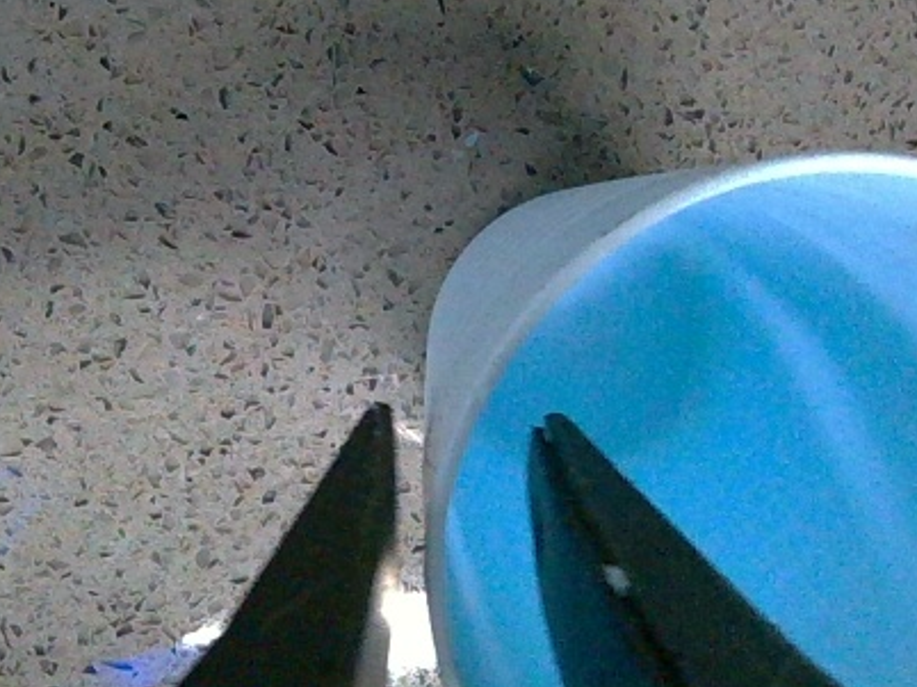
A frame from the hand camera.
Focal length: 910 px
fingertip-to-cup @ (794, 443) distance: 0.070 metres
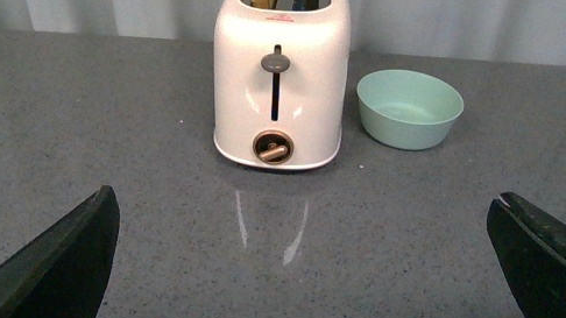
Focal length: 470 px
fingertip-to-toaster @ (281, 84) distance: 0.309 metres
